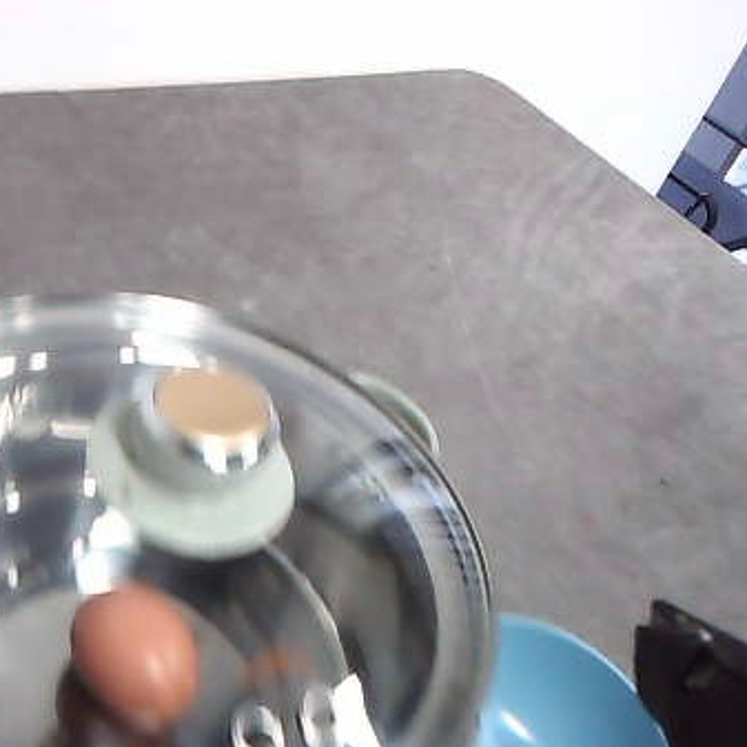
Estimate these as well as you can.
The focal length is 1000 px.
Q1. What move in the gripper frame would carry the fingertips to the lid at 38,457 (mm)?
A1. Move 110 mm to the left, 82 mm down and 272 mm forward.

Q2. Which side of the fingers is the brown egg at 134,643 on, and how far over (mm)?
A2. Close to 64 mm to the left.

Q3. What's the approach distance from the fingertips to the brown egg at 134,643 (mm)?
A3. Looks like 211 mm.

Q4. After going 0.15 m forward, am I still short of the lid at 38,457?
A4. Yes

